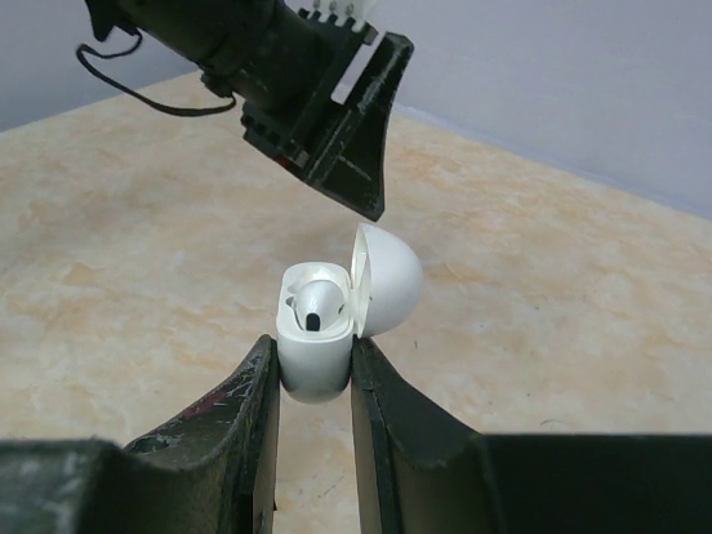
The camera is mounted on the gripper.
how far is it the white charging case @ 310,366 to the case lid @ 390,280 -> About 3.0 centimeters apart.
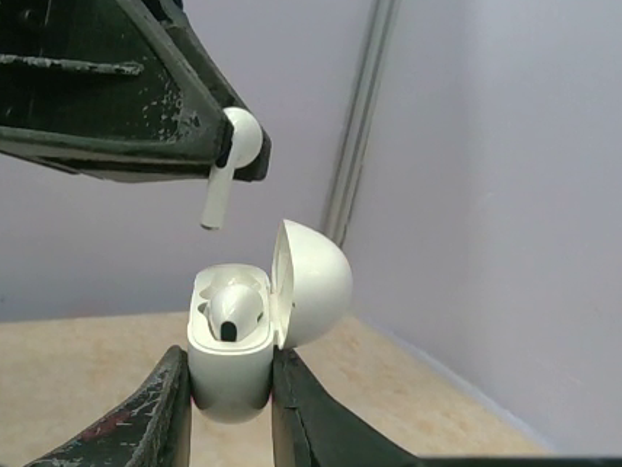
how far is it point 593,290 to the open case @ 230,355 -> About 62.5 centimeters apart.
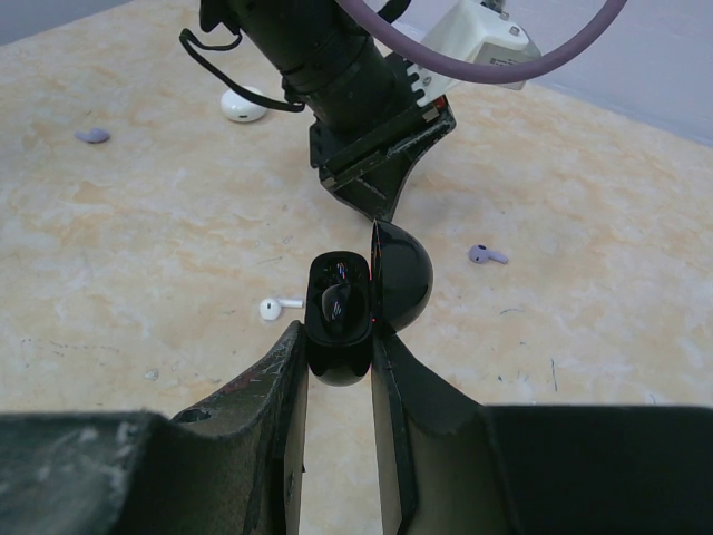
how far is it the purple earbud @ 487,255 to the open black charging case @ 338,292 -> About 25.7 centimeters apart.
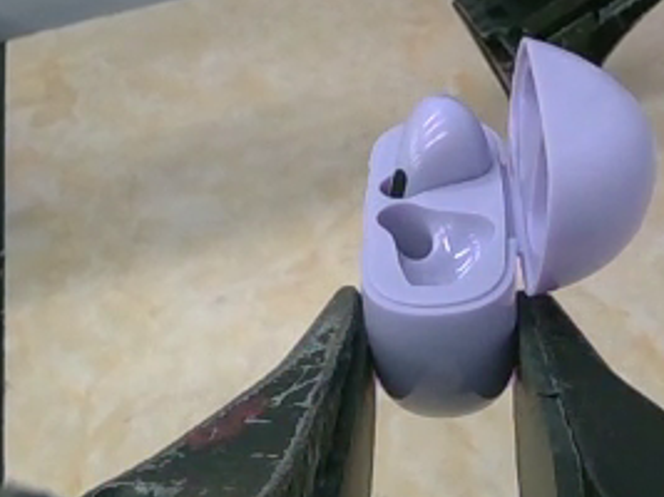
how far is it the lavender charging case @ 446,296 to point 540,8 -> About 33.3 centimeters apart.
